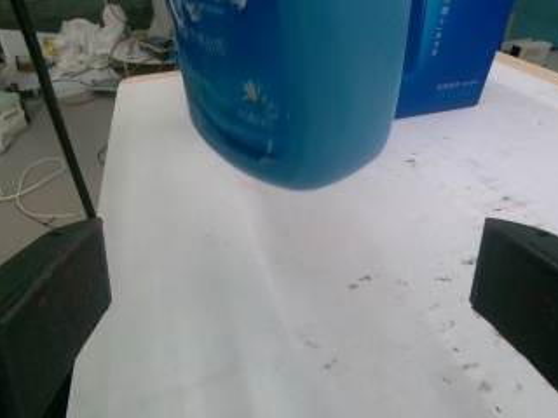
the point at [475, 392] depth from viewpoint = 7.3 inches
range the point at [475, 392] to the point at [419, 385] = 1.0 inches
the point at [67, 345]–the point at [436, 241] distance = 9.8 inches
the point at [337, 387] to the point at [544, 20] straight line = 125.5 inches
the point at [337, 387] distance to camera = 7.6 inches
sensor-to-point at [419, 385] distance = 7.5 inches
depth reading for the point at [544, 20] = 100.7 inches
